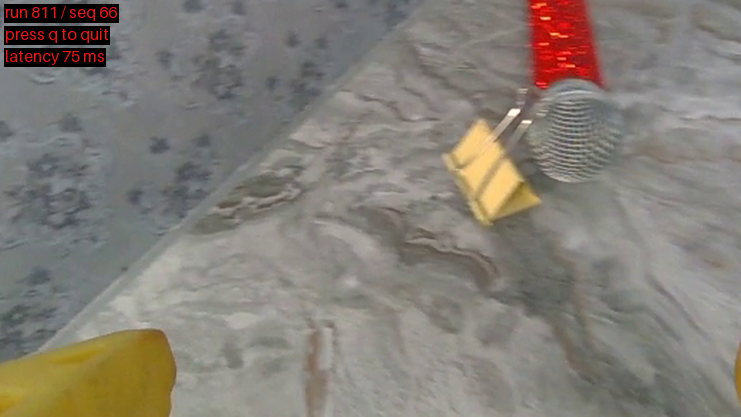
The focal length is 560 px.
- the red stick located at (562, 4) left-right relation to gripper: right
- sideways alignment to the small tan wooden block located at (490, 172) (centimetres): 2.4 to the right
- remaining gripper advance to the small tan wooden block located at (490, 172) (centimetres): 18.5
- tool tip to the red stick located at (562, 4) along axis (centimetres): 28.4
